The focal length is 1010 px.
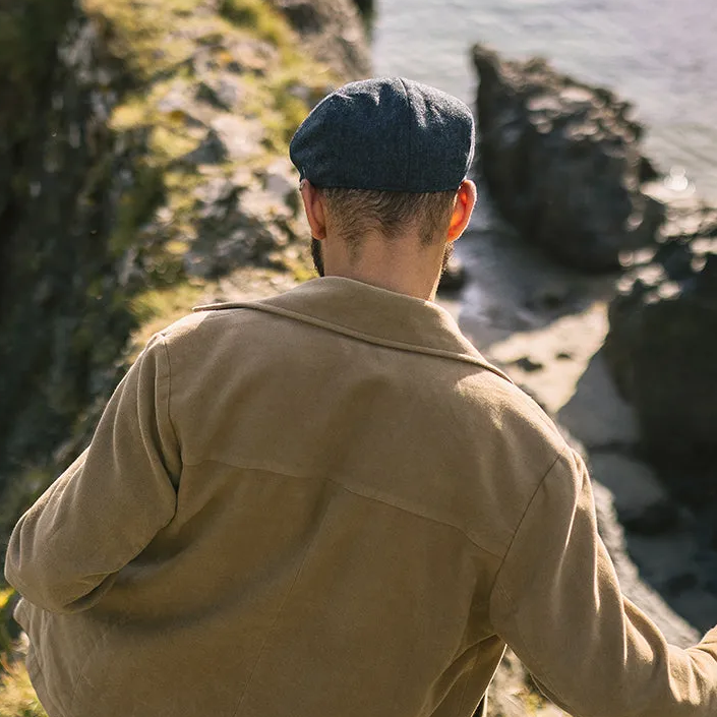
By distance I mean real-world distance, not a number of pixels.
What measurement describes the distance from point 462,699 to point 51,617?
1.09 meters

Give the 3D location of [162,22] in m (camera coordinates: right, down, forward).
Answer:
(-1.64, -2.80, 8.55)

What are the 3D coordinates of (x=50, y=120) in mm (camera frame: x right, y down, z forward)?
(-2789, -2152, 9243)

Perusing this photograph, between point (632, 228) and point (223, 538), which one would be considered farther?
point (632, 228)

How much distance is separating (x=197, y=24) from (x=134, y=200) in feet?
7.50

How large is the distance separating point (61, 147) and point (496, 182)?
28.6ft

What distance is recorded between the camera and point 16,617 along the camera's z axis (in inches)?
112

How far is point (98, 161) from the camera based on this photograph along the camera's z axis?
801 cm

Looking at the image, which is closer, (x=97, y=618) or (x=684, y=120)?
(x=97, y=618)

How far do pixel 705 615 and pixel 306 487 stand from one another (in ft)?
22.2

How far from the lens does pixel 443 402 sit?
1.96 m

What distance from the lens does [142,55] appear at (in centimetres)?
821

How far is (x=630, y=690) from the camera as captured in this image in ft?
6.69

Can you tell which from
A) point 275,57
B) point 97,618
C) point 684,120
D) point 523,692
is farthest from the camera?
point 684,120

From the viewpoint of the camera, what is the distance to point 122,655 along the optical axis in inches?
93.8

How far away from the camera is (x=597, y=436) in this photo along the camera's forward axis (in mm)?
10168

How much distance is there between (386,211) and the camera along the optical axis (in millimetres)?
2035

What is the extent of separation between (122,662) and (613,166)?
1345 centimetres

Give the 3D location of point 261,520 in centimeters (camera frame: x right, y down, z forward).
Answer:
(-20, 34, 210)

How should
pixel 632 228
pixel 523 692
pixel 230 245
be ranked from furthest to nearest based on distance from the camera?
pixel 632 228, pixel 230 245, pixel 523 692

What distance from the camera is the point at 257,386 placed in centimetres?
199

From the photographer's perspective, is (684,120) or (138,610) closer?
(138,610)

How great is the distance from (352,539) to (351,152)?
2.56ft
